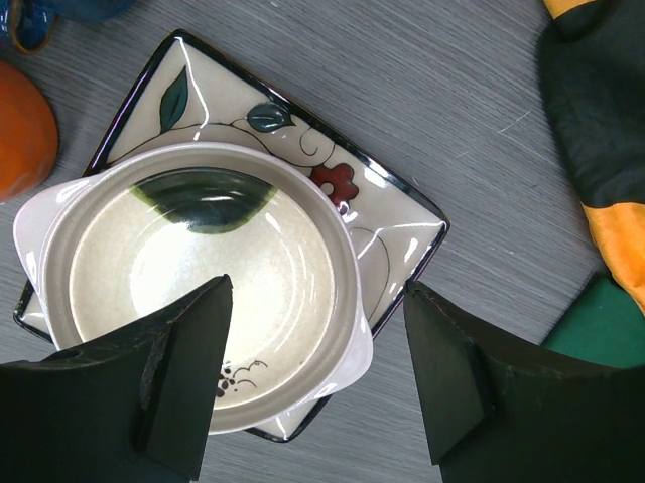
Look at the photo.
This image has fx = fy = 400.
Prompt: Looking at this photo, would you say the green cloth at (605, 332) is nearer to the camera than the square flowered plate at (393, 216)? Reply YES or NO.
Response: NO

Prompt: Looking at this photo, would you say the large cream bowl at (179, 264) is nearer to the camera than the spot at (608, 359)? Reply YES or NO.
Response: YES

Prompt: Looking at this photo, would you say the spot at (400, 165) is nearer to the camera than the spot at (33, 149)? Reply YES or NO.
Response: NO

Prompt: Tell me the distance between the camera and the spot at (364, 452).
Response: 13.1 inches

Prompt: How far from the camera would you say the spot at (532, 196) is?
Response: 11.5 inches

